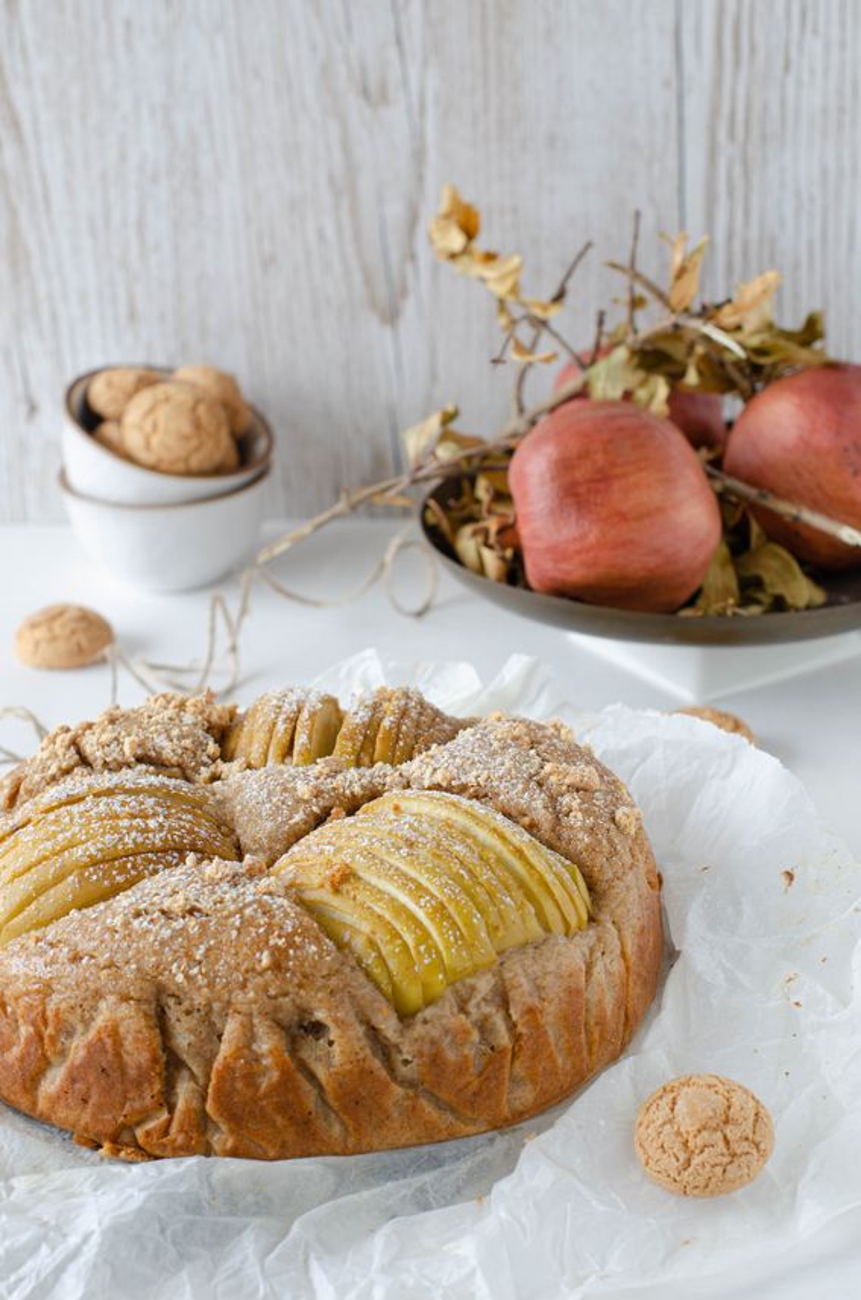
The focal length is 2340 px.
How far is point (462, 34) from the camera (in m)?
1.04
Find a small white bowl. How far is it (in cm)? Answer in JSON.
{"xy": [169, 536], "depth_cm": 105.7}
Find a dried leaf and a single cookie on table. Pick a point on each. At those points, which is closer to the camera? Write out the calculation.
Dried leaf: pixel (775, 574), depth ≈ 96.1 cm
Single cookie on table: pixel (703, 1135), depth ≈ 70.1 cm
Depths: 70.1 < 96.1
Closer to the camera: single cookie on table
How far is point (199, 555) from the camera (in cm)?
106.9
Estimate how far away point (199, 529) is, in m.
1.06
